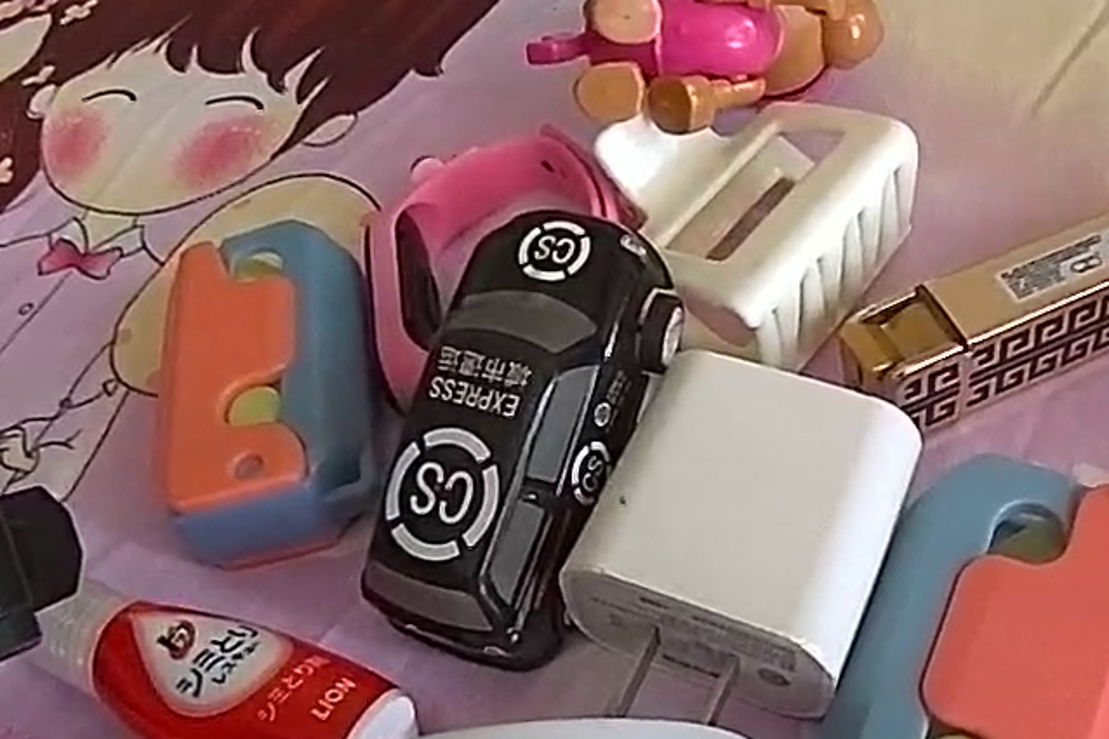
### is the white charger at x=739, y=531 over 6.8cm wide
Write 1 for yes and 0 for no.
0

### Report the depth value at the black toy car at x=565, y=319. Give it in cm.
16.0cm

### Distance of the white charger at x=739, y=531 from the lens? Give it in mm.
145mm

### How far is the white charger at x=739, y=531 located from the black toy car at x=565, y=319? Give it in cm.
4.2cm

